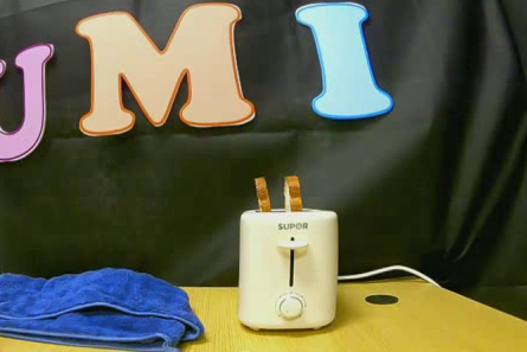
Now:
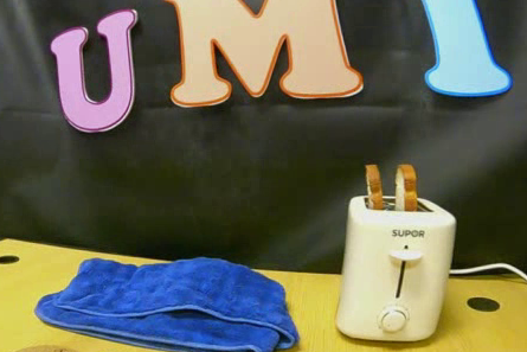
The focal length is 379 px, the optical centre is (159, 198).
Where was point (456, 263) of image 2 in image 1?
[346, 260]
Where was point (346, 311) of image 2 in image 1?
[245, 303]
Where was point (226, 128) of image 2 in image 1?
[129, 156]
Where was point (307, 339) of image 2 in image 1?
[212, 332]
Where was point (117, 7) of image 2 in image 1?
[36, 41]
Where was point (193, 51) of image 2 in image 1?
[102, 84]
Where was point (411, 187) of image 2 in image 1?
[296, 194]
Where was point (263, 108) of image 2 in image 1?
[163, 137]
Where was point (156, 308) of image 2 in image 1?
[67, 308]
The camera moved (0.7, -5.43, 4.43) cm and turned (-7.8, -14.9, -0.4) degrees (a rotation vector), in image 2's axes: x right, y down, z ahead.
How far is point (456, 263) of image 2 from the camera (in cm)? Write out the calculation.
Match in image 1: (346, 260)
Lens distortion: too large to triangulate
Estimated depth ≈ 49.1 cm
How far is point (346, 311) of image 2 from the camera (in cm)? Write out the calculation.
Match in image 1: (245, 303)
Lens distortion: too large to triangulate
Estimated depth ≈ 37.4 cm
